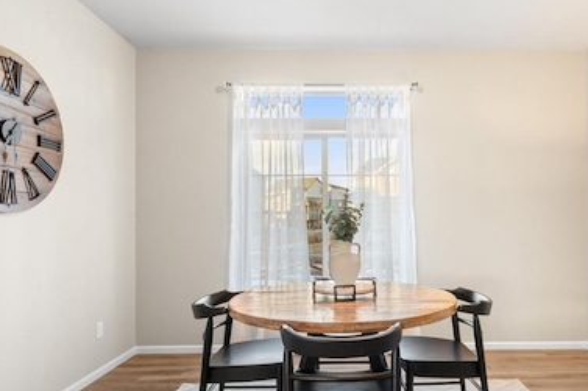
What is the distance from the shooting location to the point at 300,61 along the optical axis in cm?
424

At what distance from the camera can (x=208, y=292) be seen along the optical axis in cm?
417

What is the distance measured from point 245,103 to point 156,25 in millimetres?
899

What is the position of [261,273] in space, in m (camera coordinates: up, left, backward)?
(-0.69, 0.27, -4.06)

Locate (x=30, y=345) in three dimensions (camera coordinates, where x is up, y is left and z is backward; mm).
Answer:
(-896, 1543, -2868)

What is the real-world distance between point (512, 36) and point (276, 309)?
10.3 feet

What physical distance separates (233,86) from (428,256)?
2.30 metres

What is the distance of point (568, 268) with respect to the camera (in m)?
3.95

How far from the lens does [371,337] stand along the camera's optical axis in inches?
63.3

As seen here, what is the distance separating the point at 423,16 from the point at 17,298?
3.26 metres

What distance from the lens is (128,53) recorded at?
14.0ft

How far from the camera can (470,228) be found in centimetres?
404

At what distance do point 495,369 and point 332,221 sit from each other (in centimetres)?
207

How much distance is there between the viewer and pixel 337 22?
3.63 meters

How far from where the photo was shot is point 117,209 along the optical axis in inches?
157

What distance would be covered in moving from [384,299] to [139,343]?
2766 mm

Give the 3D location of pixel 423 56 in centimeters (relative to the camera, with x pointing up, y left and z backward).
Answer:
(125, -118, -417)

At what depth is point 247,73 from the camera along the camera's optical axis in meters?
4.28
